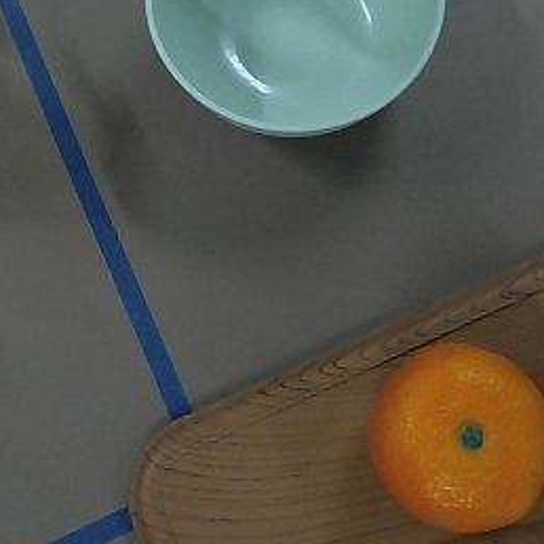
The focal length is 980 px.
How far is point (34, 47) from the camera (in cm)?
50.6
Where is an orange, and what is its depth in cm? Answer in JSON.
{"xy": [462, 422], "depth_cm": 37.1}
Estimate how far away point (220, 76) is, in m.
0.477
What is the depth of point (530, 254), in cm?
45.5
